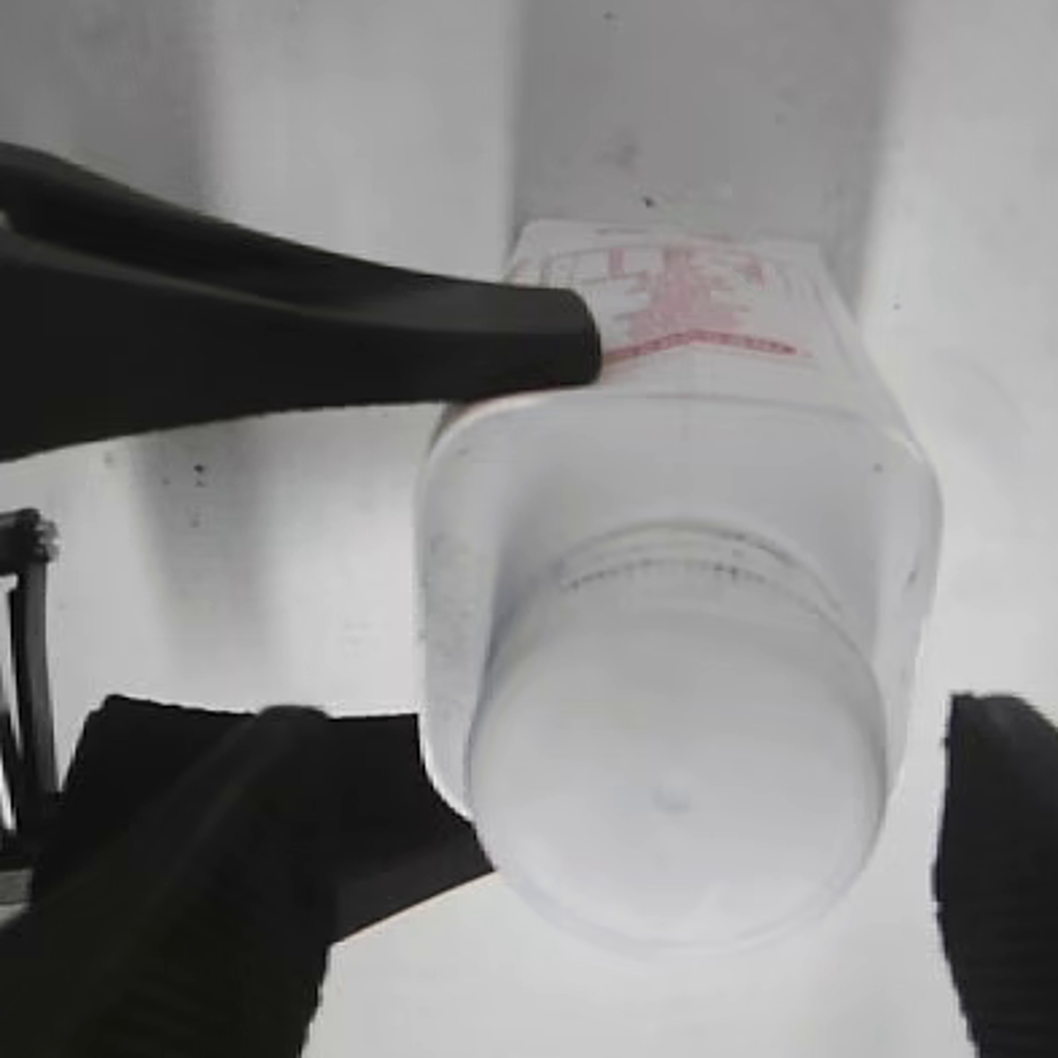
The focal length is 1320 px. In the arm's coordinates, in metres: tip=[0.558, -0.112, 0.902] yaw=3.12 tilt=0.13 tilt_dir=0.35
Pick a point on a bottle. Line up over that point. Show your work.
Bottle: pixel (679, 555)
Where the gripper would land: (640, 799)
Error right in the image ≈ 0.003 m
Error up in the image ≈ 0.019 m
Image right, in the arm's axes = (cos(yaw), sin(yaw)) = (cos(3.12), sin(3.12)) = (-1.000, 0.022)
Image up, in the arm's axes = (-sin(yaw), cos(yaw)) = (-0.022, -1.000)
Move = error right × image right + error up × image up = 0.003 × (-1.000, 0.022) + 0.019 × (-0.022, -1.000) = (-0.003, -0.019) m
Goal = tip + move = (0.558, -0.112) + (-0.003, -0.019) = (0.555, -0.131) m
Length of the move = √((-0.003)² + (-0.019)²) = 0.019 m
Already lined up (within 0.02 m)? 0.019 < 0.02, so yes
